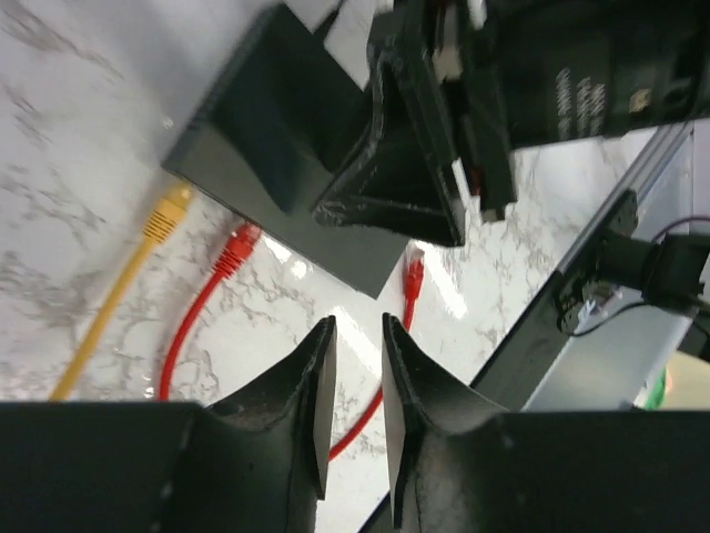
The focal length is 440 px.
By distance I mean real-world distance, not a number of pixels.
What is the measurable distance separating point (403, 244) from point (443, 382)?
0.223 m

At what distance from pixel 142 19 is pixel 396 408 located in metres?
0.215

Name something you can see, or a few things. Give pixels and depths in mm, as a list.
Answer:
- black switch (277,121): 225 mm
- yellow plug (165,211): 212 mm
- red plug (236,249): 239 mm

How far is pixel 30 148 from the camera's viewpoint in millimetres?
186

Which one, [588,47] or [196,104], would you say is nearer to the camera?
[588,47]

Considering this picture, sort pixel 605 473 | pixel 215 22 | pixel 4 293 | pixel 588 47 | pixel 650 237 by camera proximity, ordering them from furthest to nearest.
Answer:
pixel 650 237, pixel 215 22, pixel 4 293, pixel 588 47, pixel 605 473

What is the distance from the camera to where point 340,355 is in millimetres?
333

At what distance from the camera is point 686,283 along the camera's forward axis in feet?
1.472

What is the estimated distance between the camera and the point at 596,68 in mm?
136

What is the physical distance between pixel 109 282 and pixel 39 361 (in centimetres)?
4.8

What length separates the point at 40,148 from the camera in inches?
7.38

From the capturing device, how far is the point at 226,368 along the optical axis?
274 millimetres

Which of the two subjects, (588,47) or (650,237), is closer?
(588,47)

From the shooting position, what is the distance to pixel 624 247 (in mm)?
523

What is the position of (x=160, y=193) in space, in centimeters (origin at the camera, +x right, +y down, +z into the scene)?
(-10.4, -3.8, 22.3)

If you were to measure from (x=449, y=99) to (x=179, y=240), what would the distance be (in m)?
0.160

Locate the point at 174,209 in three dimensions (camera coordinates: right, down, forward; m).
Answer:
(-0.092, -0.029, 0.214)

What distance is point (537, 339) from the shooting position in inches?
20.57
